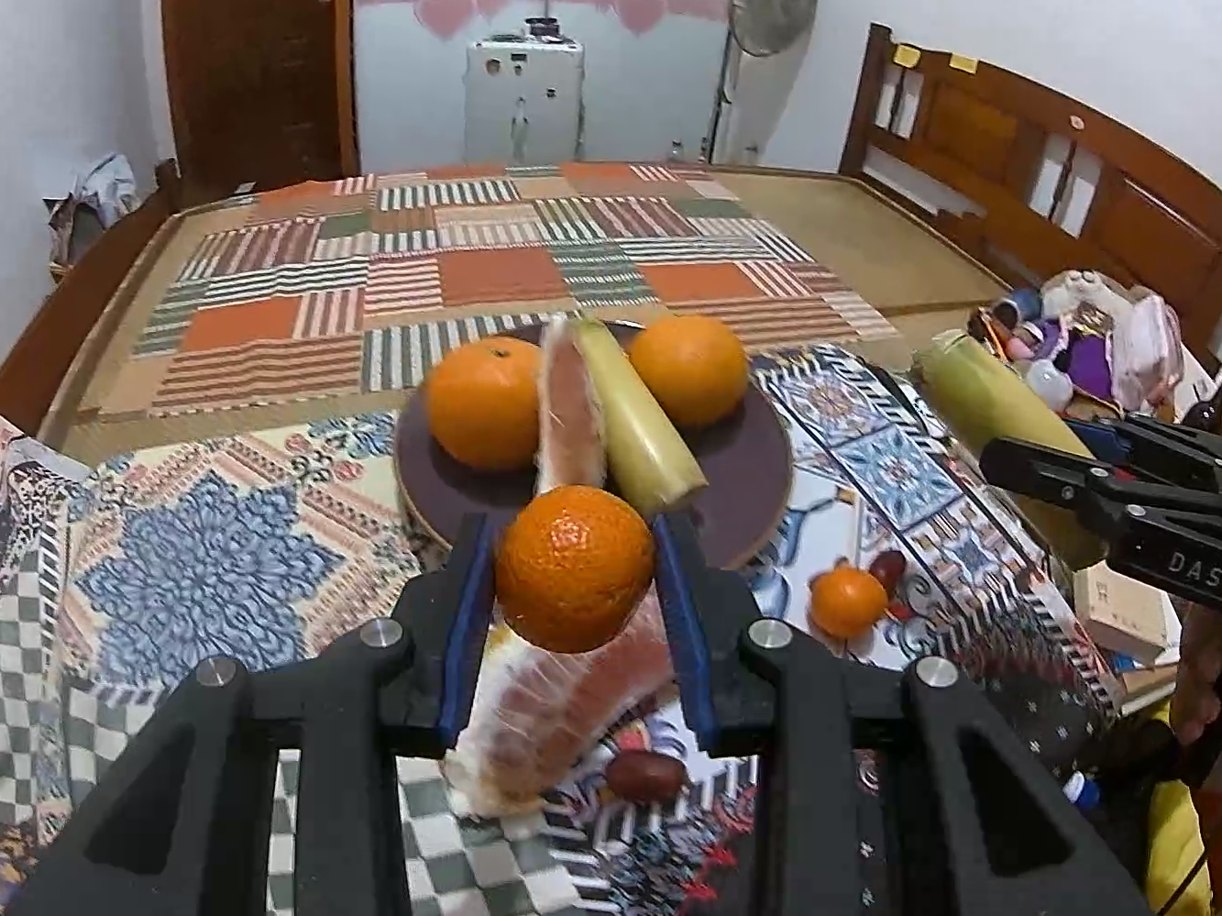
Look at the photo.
- What does the small orange @ x=575, y=560 measure across in inches?
- About 1.2 inches
- What distance is the dark purple plate from the camera at in inches?
- About 11.0 inches
- Work out how far the patterned cloth @ x=314, y=287 is from the camera's viewpoint. (Unit: inches)
- About 30.2 inches
